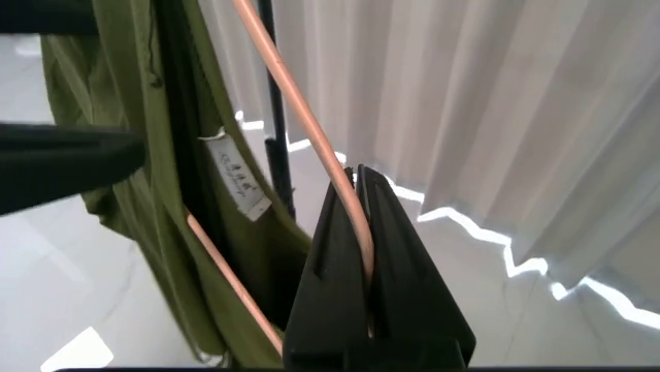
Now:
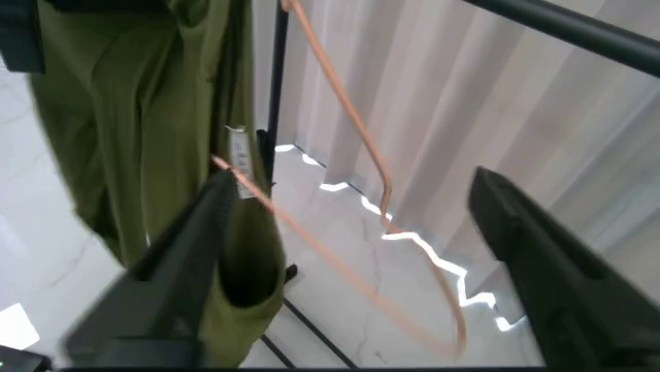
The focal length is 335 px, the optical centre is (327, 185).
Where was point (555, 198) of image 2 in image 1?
[599, 151]
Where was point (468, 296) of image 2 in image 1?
[517, 263]
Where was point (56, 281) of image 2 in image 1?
[108, 313]
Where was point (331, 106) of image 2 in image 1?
[341, 95]
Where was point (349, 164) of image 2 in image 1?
[368, 150]
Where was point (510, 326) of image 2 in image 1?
[567, 292]
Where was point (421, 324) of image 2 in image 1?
[470, 303]
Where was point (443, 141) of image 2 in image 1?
[464, 109]
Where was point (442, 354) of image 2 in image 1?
[498, 331]
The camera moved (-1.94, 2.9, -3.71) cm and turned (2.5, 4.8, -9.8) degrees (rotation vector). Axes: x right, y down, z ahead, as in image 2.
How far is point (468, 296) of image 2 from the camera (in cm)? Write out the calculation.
Match in image 1: (517, 263)
Lens distortion: small
With the camera's turn undone = (517, 263) rotated by (-2.5, -4.8, 9.8) degrees = (467, 303)
Disparity in y = 303 - 296 = 7 px, too small to triangulate
Depth by eye ≈ 137.7 cm
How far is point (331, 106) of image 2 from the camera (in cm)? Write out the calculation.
Match in image 1: (341, 95)
Lens distortion: small
With the camera's turn undone = (341, 95) rotated by (-2.5, -4.8, 9.8) degrees = (327, 112)
Disparity in y = 112 - 106 = 6 px, too small to triangulate
Depth by eye ≈ 150.3 cm
